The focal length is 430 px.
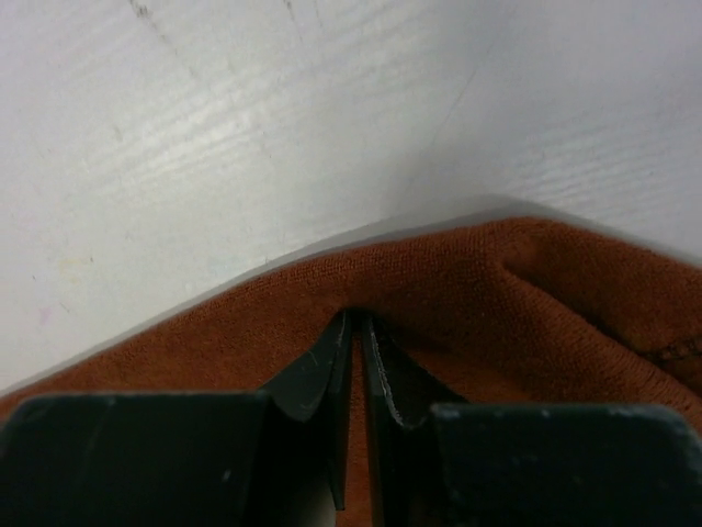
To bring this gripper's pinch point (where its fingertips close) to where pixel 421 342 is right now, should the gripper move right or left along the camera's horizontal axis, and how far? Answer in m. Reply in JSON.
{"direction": "right", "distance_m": 0.021}

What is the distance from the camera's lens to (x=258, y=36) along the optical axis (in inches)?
4.61

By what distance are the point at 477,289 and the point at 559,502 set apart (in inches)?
3.77

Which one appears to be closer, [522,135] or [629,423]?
[629,423]

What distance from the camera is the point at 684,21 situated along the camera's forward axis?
0.315 feet

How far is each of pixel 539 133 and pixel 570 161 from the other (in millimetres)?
12

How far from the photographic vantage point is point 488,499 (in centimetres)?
3.0

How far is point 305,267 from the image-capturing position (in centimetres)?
14.0

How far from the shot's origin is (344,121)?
0.123 m

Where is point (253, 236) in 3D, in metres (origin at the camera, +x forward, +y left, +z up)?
(0.148, 0.036, 0.012)

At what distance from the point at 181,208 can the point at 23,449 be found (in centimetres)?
12.7

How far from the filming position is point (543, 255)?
0.390 feet

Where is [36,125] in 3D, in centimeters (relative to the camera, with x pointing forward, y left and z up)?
(14.6, 11.1, 5.0)

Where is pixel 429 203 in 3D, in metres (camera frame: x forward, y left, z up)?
(0.129, -0.021, 0.020)

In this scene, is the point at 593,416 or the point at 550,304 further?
the point at 550,304

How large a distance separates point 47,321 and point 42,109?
0.321 feet

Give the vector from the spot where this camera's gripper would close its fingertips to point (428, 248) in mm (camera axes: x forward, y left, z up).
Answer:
(-25, -21, 24)

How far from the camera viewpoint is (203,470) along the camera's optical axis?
0.103ft

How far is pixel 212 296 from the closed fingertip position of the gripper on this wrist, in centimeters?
5.5

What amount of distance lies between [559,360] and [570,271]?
0.086 ft

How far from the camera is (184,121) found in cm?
13.3

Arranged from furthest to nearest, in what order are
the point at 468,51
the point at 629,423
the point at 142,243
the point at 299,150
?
the point at 142,243 → the point at 299,150 → the point at 468,51 → the point at 629,423

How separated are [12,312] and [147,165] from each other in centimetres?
11.5

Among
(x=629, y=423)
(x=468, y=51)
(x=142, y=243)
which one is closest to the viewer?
(x=629, y=423)

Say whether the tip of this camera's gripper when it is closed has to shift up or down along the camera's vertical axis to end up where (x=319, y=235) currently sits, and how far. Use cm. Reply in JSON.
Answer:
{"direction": "up", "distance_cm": 2.9}

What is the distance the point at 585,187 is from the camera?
11.7 cm

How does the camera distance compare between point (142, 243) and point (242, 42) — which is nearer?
point (242, 42)
